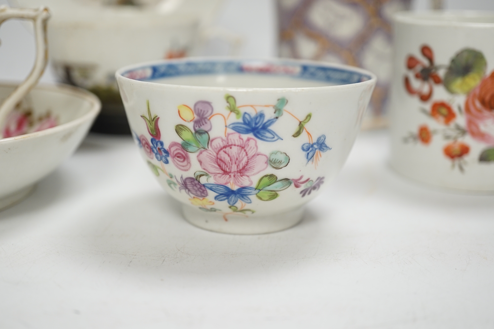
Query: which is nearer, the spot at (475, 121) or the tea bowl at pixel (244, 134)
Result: The tea bowl at pixel (244, 134).
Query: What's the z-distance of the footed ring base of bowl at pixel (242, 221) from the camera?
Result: 9.7 in.
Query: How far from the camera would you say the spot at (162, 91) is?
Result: 8.6 in.
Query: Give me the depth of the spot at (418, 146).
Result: 11.7 in.
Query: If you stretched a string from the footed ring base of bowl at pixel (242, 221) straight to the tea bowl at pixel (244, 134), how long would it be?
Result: 1.6 in.
